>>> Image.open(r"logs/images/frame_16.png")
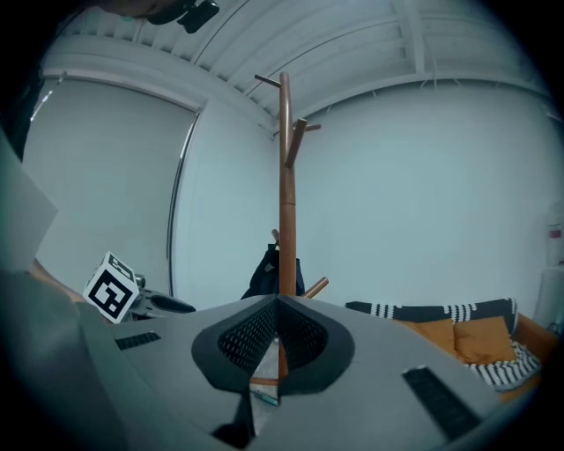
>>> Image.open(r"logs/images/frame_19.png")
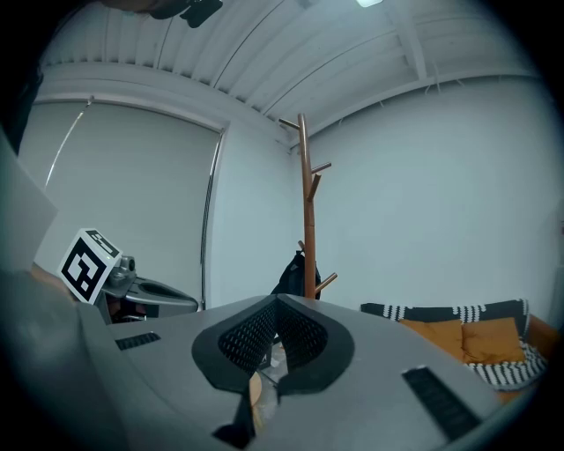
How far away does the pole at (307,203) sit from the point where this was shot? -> 39.0 cm.
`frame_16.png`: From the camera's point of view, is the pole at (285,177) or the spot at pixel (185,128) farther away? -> The spot at pixel (185,128).
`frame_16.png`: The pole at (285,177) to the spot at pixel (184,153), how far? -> 107.2 cm.
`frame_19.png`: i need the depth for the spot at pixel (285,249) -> 137.8 cm.
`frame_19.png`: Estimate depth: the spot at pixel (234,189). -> 107.0 cm.
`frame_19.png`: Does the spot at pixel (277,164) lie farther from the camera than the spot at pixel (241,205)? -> Yes.
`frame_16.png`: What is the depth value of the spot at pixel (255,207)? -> 117.3 cm.
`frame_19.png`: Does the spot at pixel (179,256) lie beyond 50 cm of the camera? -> Yes.
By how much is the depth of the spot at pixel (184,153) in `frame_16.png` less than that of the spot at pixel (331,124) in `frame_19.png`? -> 48.6 cm.
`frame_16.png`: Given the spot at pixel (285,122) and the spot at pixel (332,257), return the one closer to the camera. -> The spot at pixel (285,122).
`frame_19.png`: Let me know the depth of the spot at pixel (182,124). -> 94.3 cm.
